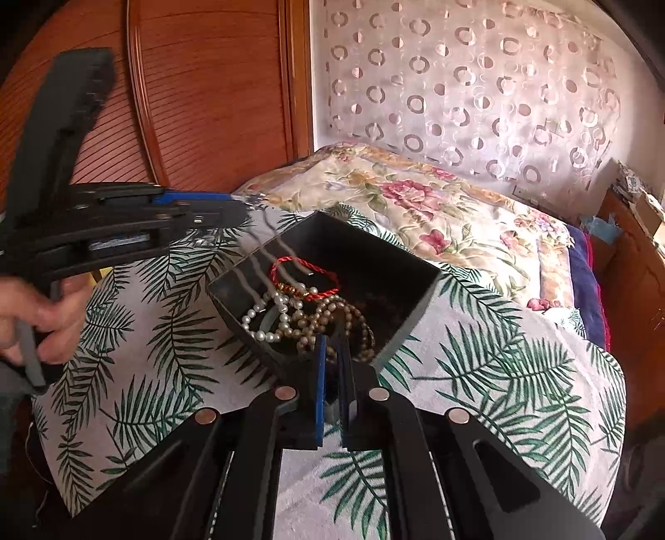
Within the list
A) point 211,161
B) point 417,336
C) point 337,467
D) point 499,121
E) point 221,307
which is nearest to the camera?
point 337,467

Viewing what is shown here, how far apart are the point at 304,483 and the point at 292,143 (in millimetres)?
1383

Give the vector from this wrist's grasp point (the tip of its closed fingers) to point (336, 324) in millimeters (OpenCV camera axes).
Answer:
(3, -3, 64)

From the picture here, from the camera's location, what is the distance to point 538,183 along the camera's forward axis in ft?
4.26

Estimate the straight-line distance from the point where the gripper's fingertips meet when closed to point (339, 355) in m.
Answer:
0.03

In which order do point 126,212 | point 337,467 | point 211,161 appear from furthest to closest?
point 211,161 → point 337,467 → point 126,212

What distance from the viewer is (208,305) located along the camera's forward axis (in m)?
0.24

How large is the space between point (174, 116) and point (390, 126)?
1.60 m

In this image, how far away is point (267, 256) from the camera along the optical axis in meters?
0.21

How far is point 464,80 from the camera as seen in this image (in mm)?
1148

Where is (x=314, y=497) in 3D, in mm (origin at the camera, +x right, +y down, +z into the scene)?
(-11, 141, 122)

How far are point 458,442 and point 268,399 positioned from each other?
0.06m

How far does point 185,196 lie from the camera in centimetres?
14.5

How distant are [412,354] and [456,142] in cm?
188.4

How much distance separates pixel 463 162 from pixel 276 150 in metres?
1.35

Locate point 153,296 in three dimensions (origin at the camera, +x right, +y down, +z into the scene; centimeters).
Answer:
(-20.8, 1.9, 24.6)

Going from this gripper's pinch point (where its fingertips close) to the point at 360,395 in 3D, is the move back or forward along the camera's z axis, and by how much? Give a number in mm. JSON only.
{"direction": "back", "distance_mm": 50}

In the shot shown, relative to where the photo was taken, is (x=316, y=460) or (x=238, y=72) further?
(x=238, y=72)

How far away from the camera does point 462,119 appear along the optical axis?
136.3cm

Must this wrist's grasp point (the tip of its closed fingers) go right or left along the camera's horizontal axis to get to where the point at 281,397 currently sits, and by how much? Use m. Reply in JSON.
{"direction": "left", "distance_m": 0.017}

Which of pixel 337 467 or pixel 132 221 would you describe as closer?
pixel 132 221

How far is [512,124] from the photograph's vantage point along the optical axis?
1164 millimetres

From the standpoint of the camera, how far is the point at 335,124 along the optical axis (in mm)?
1902

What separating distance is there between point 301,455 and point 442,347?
0.14 m

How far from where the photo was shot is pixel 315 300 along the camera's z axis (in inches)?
8.08

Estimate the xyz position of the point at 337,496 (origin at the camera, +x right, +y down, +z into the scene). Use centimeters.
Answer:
(0.4, 14.0, 12.2)
